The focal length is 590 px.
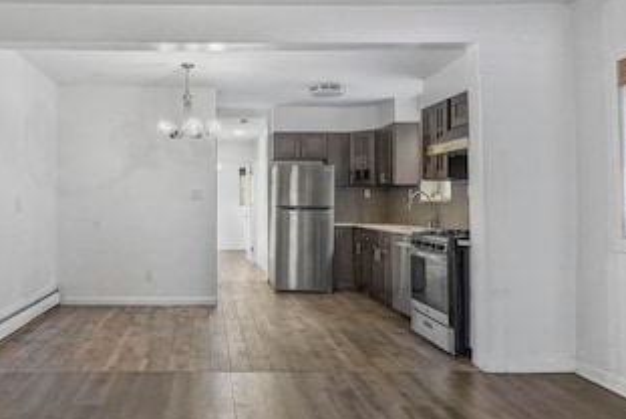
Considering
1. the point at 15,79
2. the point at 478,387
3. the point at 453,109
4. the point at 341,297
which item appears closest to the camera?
the point at 478,387

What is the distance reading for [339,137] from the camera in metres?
8.06

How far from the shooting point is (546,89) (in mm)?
4282

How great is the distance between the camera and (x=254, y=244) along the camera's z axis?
10974 millimetres

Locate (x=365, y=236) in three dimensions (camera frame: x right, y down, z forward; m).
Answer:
(0.60, 0.32, 7.45)

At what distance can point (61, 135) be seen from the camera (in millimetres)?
6255

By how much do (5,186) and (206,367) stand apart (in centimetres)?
234

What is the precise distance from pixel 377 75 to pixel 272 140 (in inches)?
85.1

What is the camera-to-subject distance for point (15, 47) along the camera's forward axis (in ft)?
12.5

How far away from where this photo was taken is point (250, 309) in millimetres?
6370

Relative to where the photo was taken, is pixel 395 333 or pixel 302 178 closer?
pixel 395 333

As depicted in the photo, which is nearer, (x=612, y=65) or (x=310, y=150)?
(x=612, y=65)

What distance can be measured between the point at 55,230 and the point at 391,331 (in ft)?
12.1

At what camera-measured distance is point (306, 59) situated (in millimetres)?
5341

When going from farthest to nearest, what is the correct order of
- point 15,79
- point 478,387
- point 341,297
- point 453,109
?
1. point 341,297
2. point 453,109
3. point 15,79
4. point 478,387

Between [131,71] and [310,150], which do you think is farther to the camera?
[310,150]

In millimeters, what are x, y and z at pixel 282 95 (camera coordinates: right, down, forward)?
(-401, -1416, 7227)

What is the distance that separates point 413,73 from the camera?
623 cm

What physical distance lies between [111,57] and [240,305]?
121 inches

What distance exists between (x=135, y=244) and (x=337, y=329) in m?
2.49

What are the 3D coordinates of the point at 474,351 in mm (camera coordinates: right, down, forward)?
(1093, 986, 4399)

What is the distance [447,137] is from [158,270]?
3.37 m

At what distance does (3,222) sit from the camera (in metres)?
4.60
